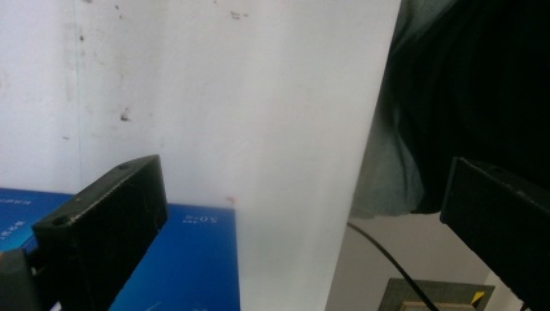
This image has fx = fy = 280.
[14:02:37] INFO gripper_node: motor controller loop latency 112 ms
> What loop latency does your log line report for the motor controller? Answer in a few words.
112 ms
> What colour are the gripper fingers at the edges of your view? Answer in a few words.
Black
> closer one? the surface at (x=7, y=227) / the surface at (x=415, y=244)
The surface at (x=7, y=227).
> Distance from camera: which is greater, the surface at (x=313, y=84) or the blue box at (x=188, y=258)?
The surface at (x=313, y=84).
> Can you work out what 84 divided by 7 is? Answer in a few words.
12
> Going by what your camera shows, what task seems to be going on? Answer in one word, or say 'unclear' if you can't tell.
Unclear
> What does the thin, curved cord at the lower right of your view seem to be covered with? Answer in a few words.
Black plastic or rubber
